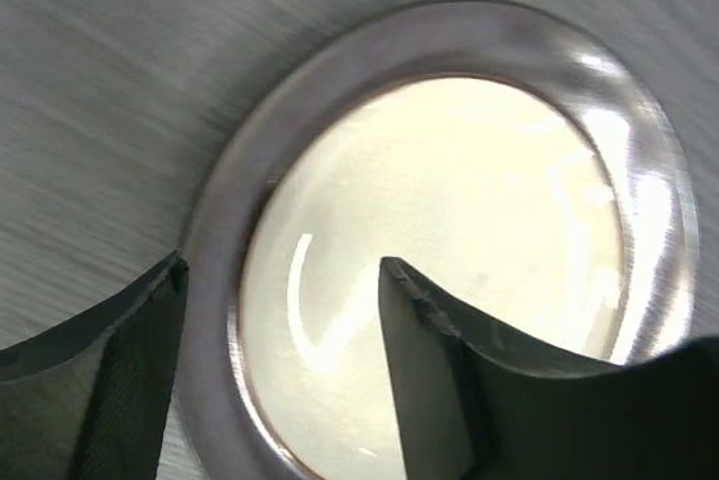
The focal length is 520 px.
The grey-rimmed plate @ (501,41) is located 4.4 inches from the end effector's fingertips.
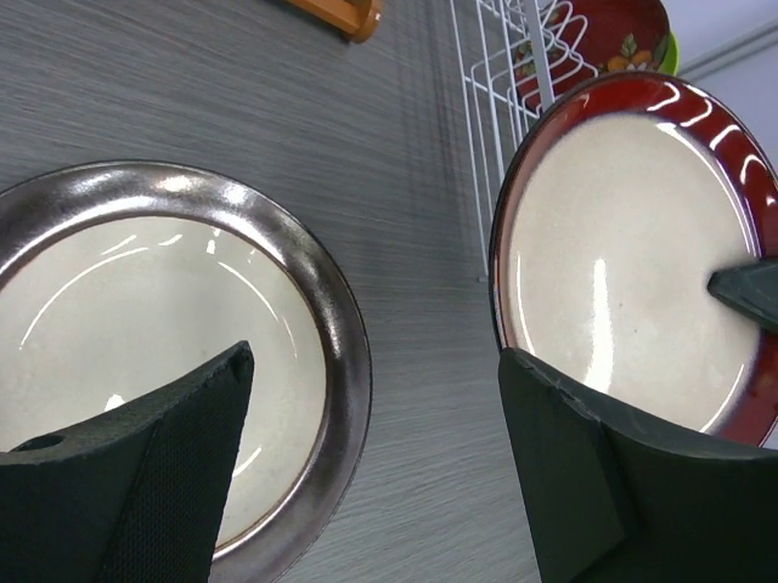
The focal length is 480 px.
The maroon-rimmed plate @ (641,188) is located 6.8 inches from the end effector's fingertips.
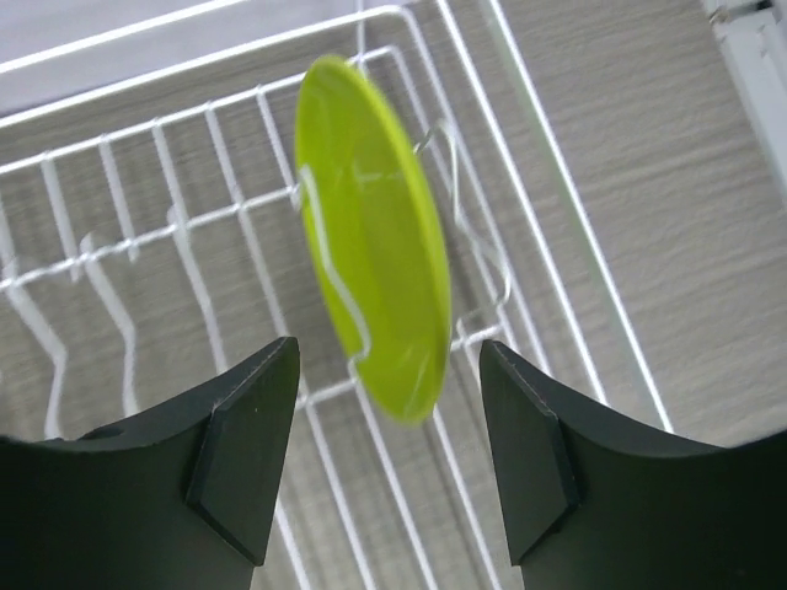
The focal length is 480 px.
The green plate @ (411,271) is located 1.1 inches from the end effector's fingertips.
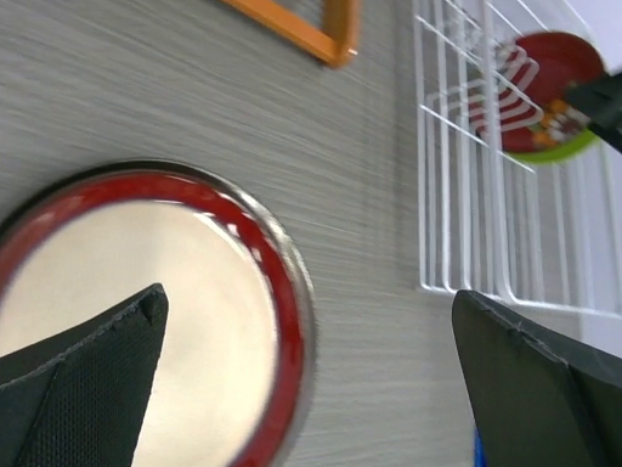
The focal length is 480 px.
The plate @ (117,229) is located 6.8 inches from the end effector's fingertips.
